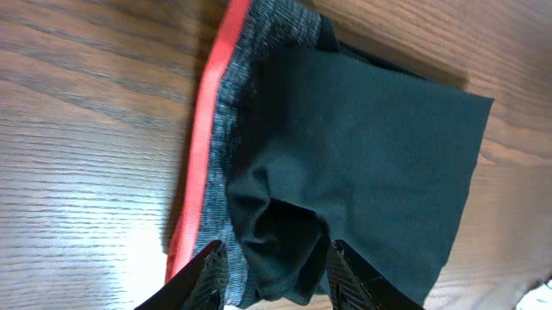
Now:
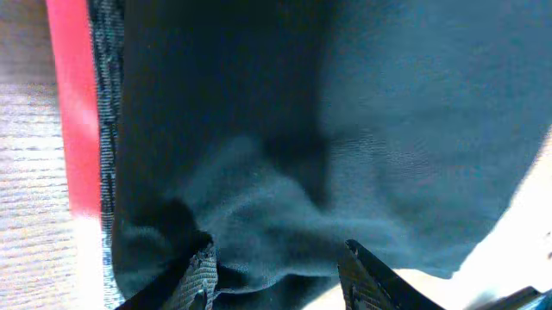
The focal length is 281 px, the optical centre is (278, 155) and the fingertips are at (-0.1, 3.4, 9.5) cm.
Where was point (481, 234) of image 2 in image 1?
[431, 282]
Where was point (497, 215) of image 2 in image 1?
[438, 267]
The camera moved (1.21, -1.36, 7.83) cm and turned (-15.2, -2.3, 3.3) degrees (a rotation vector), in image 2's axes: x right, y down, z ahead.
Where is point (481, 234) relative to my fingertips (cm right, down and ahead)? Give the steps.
In image 1: (431, 282)
Lens distortion: small
Corrected for the turn = (431, 282) rotated by (15.2, 2.3, -3.3) degrees = (438, 193)
Disparity in x = 438 − 481 = -43 px
Pixels from centre = 438 − 278 = 160 px
Depth = (focal length × move right − pixels from centre × move ahead) / disparity = (281 × 1.21 − 160 × 7.83) / (-43) = (340.01 − 1252.8) / (-43) = -912.79 / (-43) = 21.2 cm
Right of the camera ≈ 15.6 cm
Down from the camera ≈ 6.1 cm
From the fingertips = (right, down, depth) − fingertips = (15.6, 6.1, 21.2) − (-0.1, 3.4, 9.5) = (15.7, 2.7, 11.7) cm
Between the fingers? no
